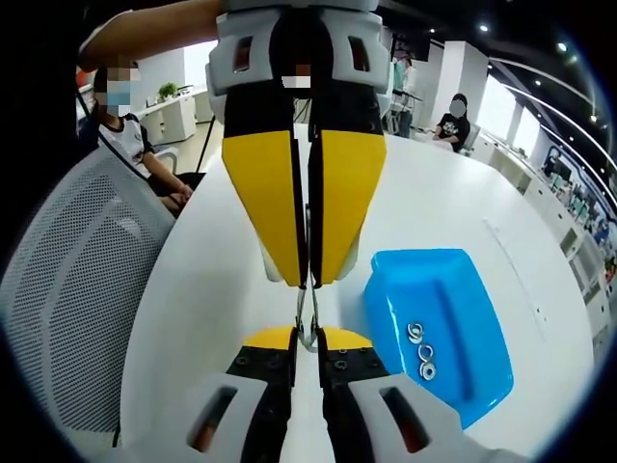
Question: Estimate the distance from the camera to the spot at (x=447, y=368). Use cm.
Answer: 13

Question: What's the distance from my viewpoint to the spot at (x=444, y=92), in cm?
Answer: 253

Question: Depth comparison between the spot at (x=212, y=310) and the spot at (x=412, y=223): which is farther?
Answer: spot at (x=412, y=223)

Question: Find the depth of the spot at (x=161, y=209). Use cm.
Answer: 23

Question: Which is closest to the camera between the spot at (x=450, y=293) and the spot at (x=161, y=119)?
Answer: spot at (x=450, y=293)

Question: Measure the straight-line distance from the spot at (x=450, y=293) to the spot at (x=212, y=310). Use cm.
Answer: 25

